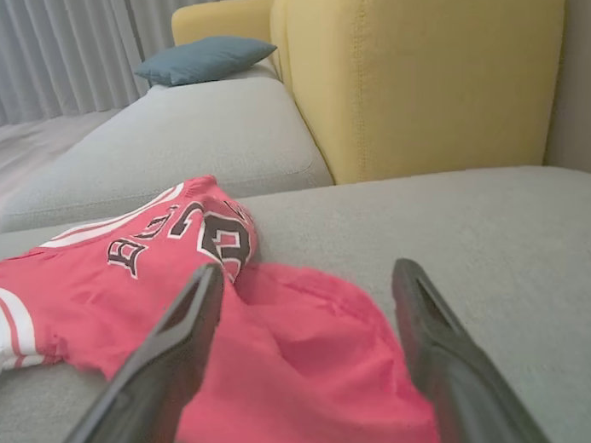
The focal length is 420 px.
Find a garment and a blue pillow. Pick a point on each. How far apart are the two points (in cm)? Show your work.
Garment: pixel (307, 413), depth ~ 17.9 cm
Blue pillow: pixel (201, 61), depth ~ 162.6 cm
Gap in the image plane ~ 86.7 cm
Depth gap = 162.6 - 17.9 = 144.7 cm
Straight-line distance = sqrt(gap in the image plane**2 + depth gap**2) = sqrt(86.7**2 + 144.7**2) = 168.7 cm
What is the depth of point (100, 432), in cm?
6.4
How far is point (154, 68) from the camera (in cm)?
171.9
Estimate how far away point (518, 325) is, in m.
0.251
